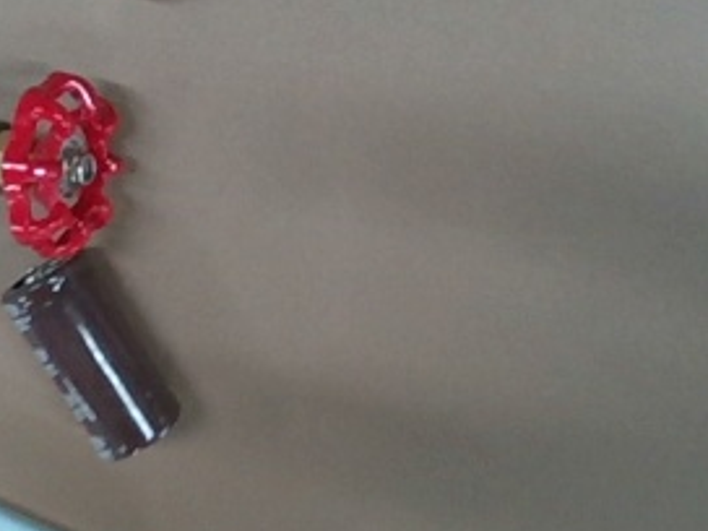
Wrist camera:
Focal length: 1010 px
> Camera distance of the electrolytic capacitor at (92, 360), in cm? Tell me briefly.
29.8 centimeters, roughly.
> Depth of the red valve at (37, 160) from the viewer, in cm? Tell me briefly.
Estimated at 26.0 centimeters.
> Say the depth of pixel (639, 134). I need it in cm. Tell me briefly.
Approximately 30.7 centimeters.
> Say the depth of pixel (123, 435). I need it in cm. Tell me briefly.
Somewhere near 30.5 centimeters.
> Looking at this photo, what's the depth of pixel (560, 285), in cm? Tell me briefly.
Around 32.0 centimeters.
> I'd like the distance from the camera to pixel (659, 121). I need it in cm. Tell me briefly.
30.6 centimeters.
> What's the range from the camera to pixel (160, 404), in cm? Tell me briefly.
About 31.1 centimeters from the camera.
